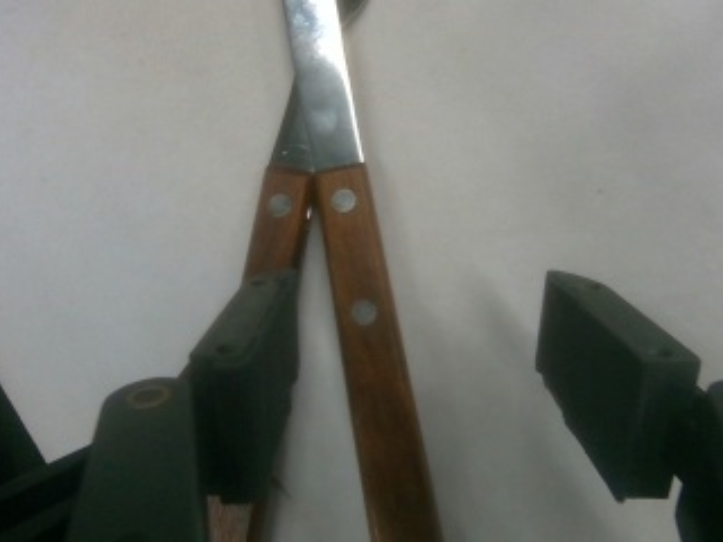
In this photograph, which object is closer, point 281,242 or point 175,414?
point 175,414

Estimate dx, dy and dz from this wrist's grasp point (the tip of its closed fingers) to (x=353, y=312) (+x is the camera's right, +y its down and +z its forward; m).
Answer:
(-0.013, 0.002, -0.016)

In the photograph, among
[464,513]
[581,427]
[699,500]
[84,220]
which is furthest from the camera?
[84,220]

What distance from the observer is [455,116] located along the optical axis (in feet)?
0.43

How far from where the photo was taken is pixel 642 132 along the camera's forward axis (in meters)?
0.13

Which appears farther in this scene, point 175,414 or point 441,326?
point 441,326

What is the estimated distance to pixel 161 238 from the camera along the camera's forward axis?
0.444ft

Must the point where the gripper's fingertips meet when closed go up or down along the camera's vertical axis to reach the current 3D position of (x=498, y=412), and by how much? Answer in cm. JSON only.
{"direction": "down", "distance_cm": 2.8}

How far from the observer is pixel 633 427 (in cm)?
6.8

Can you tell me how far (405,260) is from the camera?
128mm

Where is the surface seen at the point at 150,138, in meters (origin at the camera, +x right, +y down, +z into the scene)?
(-0.060, -0.037, 0.140)

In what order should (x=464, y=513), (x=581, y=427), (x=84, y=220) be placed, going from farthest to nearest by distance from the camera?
(x=84, y=220), (x=464, y=513), (x=581, y=427)

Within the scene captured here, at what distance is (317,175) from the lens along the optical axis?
119mm

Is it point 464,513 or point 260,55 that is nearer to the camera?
point 464,513

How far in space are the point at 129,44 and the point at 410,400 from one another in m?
0.13

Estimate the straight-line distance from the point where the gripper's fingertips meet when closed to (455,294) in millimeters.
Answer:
18

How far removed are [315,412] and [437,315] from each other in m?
0.04

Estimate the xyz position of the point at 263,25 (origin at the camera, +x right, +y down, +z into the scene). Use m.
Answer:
(-0.028, -0.071, 0.142)

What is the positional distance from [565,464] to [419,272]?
0.06 m

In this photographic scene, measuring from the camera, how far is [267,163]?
0.14 m

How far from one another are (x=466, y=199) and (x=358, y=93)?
0.04 meters

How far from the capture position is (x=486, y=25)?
135mm

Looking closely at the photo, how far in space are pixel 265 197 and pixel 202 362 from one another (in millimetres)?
64

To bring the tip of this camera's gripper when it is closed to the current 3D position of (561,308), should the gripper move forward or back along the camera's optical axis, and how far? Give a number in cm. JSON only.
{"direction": "back", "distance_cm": 2.5}

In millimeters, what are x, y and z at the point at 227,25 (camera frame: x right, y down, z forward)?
(-39, -71, 143)

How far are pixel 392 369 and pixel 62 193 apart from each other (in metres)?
0.11

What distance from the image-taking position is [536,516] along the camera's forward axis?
116mm
